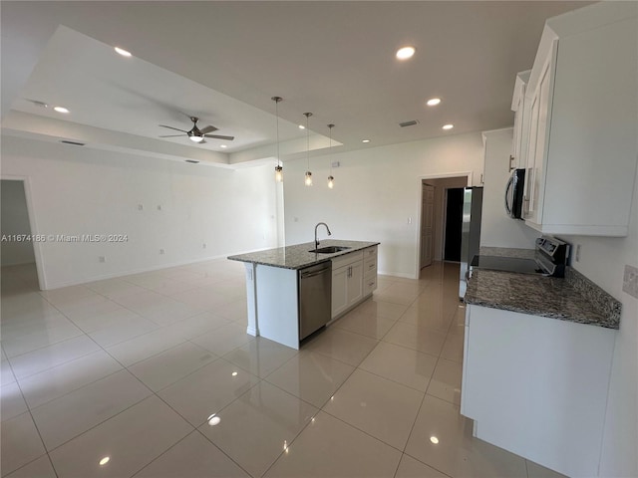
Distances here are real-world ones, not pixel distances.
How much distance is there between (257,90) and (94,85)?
211cm

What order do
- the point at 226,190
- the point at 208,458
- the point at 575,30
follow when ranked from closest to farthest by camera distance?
1. the point at 575,30
2. the point at 208,458
3. the point at 226,190

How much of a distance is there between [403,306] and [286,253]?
6.50 ft

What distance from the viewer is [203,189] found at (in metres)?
7.40

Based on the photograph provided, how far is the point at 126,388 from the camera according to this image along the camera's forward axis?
7.06 ft

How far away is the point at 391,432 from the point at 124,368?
7.96ft

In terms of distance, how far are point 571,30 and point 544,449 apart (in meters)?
2.23

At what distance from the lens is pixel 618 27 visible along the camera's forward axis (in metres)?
1.18

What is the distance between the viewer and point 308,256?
3.04 m

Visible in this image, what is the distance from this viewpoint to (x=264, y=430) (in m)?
1.73

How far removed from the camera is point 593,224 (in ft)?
4.19

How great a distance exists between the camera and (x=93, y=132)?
473 centimetres

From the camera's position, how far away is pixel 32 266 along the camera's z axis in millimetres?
6918

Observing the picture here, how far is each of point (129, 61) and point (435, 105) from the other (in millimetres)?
3473

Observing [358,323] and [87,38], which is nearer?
[87,38]

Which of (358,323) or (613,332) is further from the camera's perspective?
(358,323)

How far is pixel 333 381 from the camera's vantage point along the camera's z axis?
2.21 meters

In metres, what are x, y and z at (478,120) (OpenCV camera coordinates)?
(2.39, -1.77, 3.87)

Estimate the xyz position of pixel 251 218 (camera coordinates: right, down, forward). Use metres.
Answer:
(-2.33, -0.71, 8.94)

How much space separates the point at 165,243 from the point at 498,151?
7.22m

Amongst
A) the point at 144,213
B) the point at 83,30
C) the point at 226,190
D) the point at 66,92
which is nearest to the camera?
the point at 83,30

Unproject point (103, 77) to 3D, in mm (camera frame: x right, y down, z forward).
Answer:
(-2478, -1860, 2959)

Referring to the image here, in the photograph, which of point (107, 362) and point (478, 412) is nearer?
point (478, 412)
